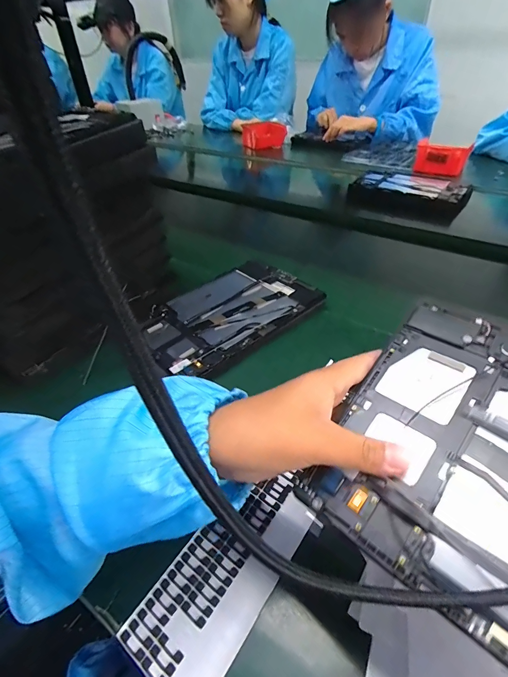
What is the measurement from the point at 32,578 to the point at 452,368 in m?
0.276

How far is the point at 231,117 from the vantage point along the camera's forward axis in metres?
1.432

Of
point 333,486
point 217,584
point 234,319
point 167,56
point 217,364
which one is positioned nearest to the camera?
point 333,486

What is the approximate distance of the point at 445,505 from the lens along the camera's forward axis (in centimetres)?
16.2

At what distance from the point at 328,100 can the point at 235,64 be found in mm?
418

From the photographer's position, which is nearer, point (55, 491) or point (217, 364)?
point (55, 491)

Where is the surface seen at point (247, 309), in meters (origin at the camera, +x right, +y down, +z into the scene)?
(-0.009, -0.039, 0.461)

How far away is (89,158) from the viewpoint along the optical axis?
0.333 metres

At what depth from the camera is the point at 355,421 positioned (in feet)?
0.647

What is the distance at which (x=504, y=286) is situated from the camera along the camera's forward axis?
123.3cm

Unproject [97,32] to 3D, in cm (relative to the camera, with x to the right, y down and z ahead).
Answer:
(-69.8, -136.1, 153.0)

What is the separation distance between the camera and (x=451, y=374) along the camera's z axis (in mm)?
199

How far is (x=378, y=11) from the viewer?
1.018 meters

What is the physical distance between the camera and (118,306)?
1.442 ft

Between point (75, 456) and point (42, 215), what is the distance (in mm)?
241

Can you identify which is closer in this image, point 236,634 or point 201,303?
point 236,634

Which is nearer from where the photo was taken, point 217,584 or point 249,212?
point 217,584

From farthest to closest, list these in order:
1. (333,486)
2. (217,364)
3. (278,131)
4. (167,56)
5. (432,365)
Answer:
(167,56)
(278,131)
(217,364)
(432,365)
(333,486)

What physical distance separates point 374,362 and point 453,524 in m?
0.094

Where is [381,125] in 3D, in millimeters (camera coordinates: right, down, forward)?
(426, -711, 1150)

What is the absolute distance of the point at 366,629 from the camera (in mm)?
220

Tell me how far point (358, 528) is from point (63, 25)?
1.768m

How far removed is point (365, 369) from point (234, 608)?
185mm
